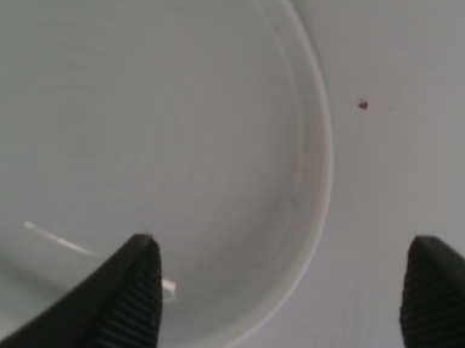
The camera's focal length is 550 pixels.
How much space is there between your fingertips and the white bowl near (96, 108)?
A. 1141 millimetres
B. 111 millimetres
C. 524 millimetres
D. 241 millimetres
B
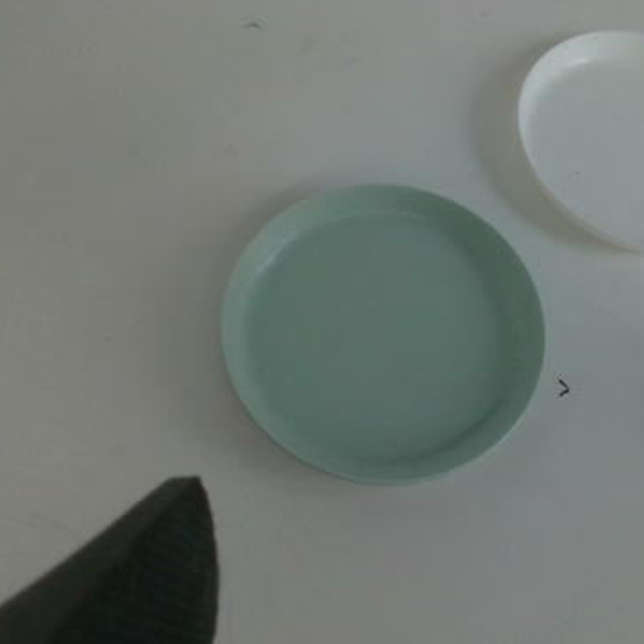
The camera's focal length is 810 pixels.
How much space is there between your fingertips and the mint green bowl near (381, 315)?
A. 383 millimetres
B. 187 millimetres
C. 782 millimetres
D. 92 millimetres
A
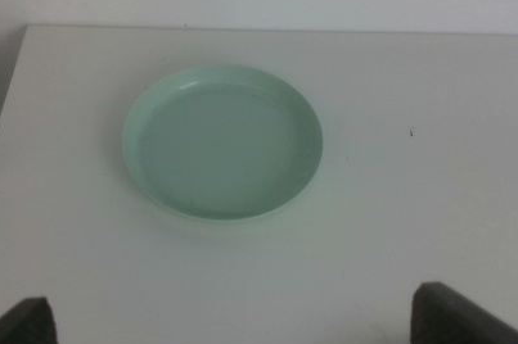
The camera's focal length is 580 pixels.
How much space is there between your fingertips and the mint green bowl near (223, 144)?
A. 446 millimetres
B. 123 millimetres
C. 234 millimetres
A
